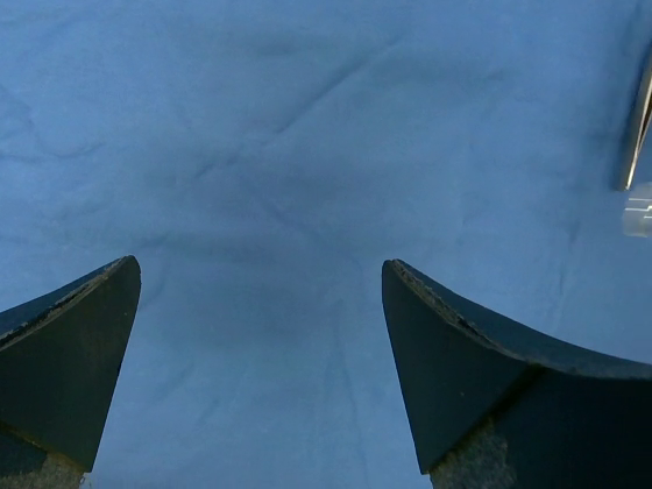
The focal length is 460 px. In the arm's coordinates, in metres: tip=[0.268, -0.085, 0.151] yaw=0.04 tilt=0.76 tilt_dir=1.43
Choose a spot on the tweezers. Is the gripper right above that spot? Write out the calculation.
Tweezers: pixel (640, 117)
Where the gripper would land: (236, 212)
Error right in the picture: about 0.275 m
Error up in the picture: about 0.061 m
Picture right, in the arm's axes = (cos(yaw), sin(yaw)) = (cos(0.04), sin(0.04)) = (0.999, 0.040)
Picture up, in the arm's axes = (-sin(yaw), cos(yaw)) = (-0.040, 0.999)
Move = error right * picture right + error up * picture up = 0.275 * (0.999, 0.040) + 0.061 * (-0.040, 0.999) = (0.272, 0.072) m
Target = tip + move = (0.268, -0.085) + (0.272, 0.072) = (0.540, -0.013) m
Distance to move = sqrt(0.272^2 + 0.072^2) = 0.281 m
Lined up (within 0.02 m)? 0.281 >= 0.02, so no
